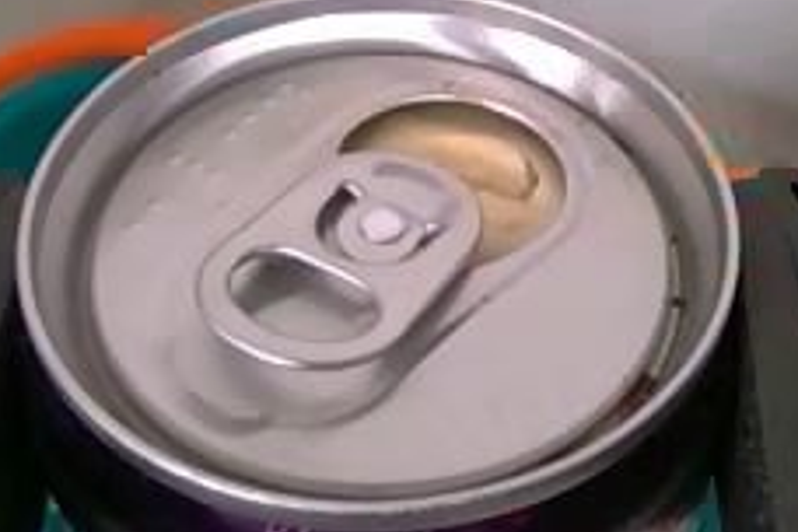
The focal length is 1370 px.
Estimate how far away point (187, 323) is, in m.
0.106
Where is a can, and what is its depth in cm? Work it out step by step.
Location: (379, 260)
Edges: (50, 470), (708, 470)
Apparent size = 708 - 50 = 658 px
True size ≈ 5.0 cm
Depth = focal length * true size / apparent size = 1370 * 5.0 / 658 = 10.4 cm
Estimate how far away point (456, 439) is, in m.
0.098
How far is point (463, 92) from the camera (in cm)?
12.4
